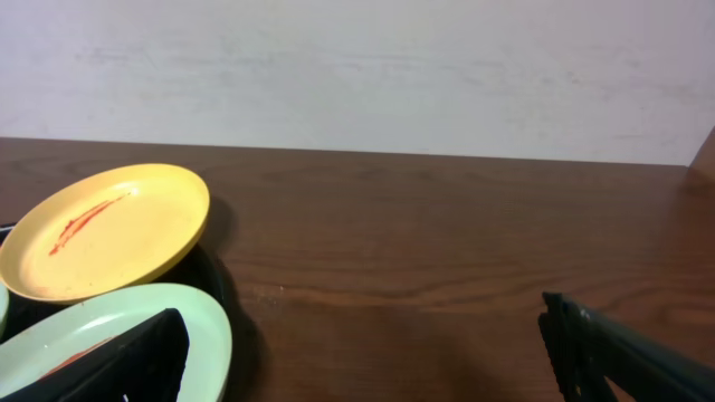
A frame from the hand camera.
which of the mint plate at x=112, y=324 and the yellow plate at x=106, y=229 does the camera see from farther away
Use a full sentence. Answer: Out of the mint plate at x=112, y=324 and the yellow plate at x=106, y=229, the one further from the camera is the yellow plate.
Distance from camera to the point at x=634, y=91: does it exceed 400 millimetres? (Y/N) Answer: Y
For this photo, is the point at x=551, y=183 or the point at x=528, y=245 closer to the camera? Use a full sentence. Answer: Of the point at x=551, y=183 and the point at x=528, y=245, the lower depth value goes to the point at x=528, y=245.
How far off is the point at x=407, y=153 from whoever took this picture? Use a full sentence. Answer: The camera depth at the point at x=407, y=153 is 595 millimetres.
